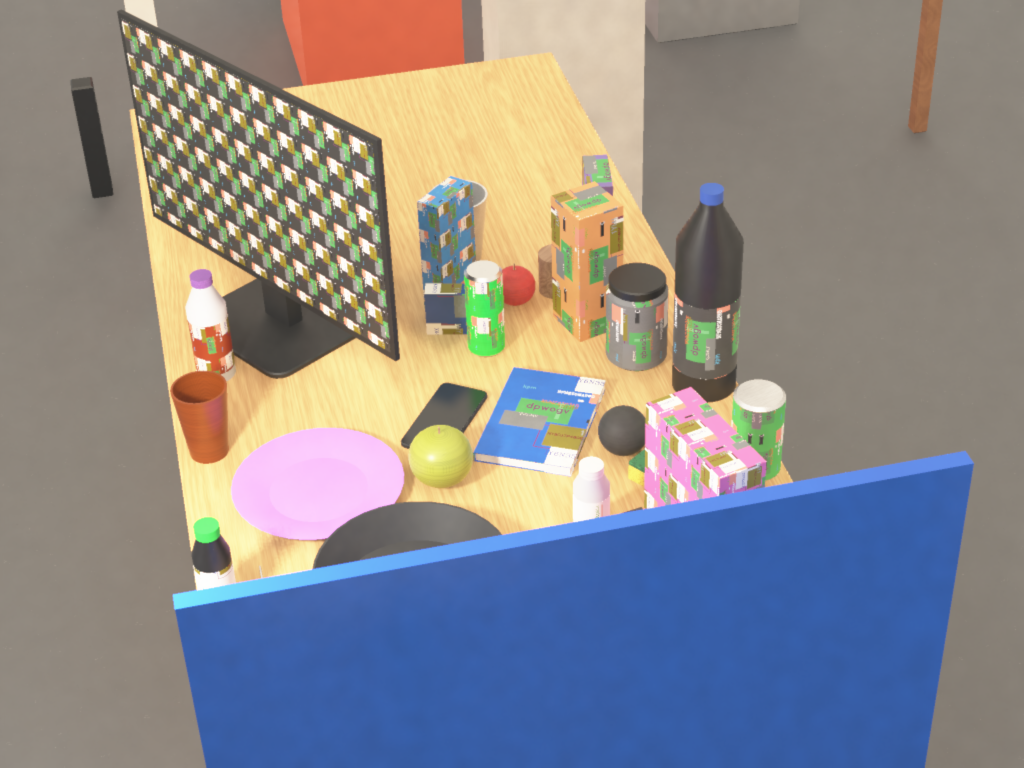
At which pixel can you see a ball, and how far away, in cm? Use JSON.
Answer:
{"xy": [622, 430], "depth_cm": 232.3}

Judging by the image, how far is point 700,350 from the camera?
2401 mm

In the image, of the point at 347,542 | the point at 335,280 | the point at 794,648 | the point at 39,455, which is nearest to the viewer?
the point at 794,648

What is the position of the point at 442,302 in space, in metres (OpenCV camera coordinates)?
(-0.099, -0.116, 2.563)

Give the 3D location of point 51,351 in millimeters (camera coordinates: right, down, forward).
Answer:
(-927, -65, 3634)

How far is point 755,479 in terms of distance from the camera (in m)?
2.039

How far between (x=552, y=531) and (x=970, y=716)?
1.318 meters

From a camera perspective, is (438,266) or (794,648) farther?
(438,266)

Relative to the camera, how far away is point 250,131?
7.932 feet

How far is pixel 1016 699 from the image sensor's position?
281.4 cm

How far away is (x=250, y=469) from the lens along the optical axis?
234.6 cm

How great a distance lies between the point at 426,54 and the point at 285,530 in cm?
237.2

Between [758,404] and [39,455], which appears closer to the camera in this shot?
[758,404]

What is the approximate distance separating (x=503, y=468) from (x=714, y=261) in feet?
1.255

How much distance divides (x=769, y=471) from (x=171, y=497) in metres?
1.348

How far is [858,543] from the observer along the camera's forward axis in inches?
71.16

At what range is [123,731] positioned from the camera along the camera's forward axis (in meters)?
2.817

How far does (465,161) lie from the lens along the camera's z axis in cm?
298.8
